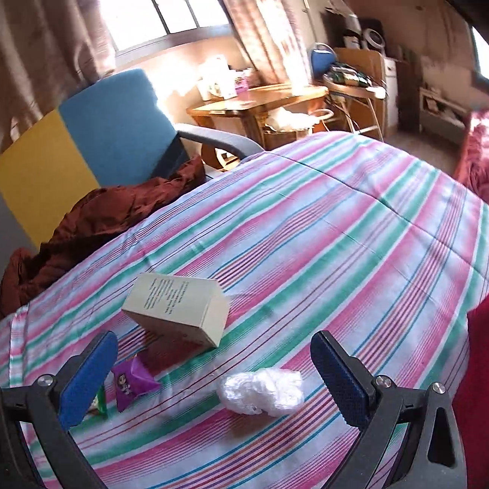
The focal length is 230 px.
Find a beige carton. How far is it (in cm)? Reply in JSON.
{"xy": [190, 308], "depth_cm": 20.5}
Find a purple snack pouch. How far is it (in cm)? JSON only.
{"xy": [134, 381], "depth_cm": 19.2}
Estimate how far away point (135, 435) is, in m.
0.179
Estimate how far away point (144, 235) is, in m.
0.385
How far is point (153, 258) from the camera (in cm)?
34.1
